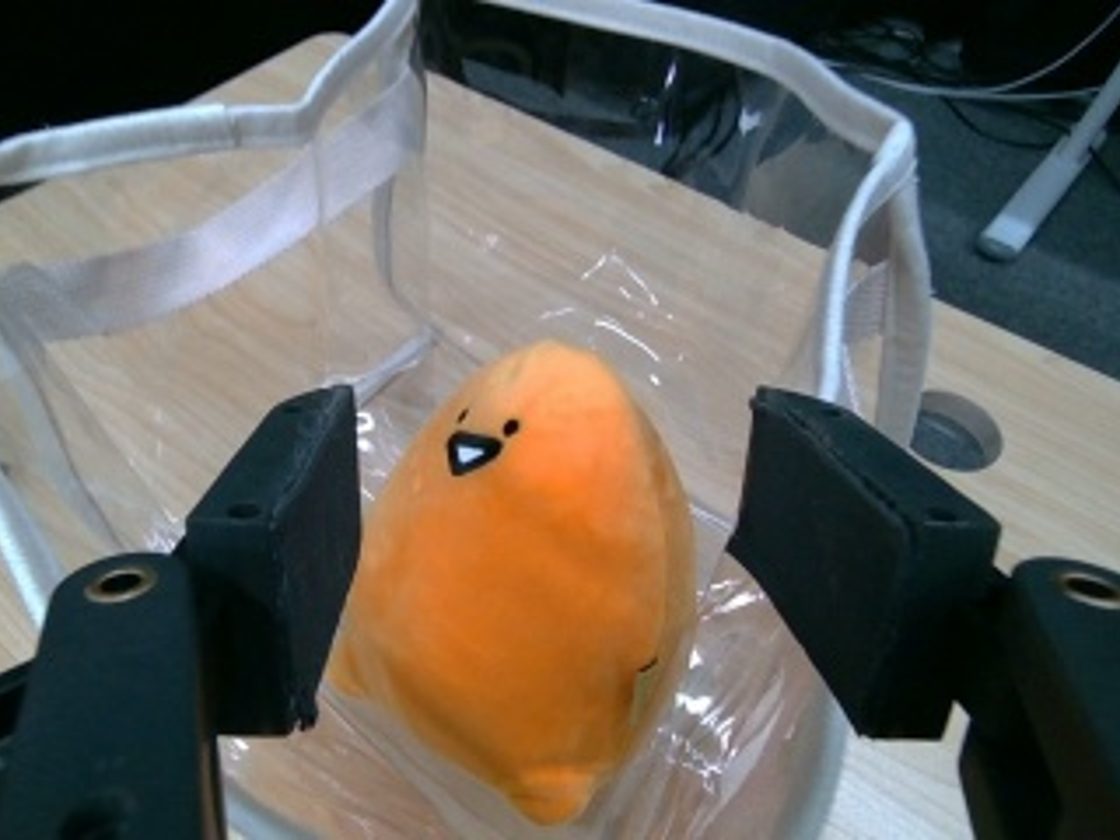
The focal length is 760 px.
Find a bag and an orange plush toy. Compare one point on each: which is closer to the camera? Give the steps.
Bag: at (250, 313), depth ≈ 43.2 cm
Orange plush toy: at (519, 617), depth ≈ 21.1 cm
Depths: 21.1 < 43.2
Answer: orange plush toy
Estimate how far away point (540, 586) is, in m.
0.210
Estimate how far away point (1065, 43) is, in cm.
152.0
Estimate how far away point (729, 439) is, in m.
0.371
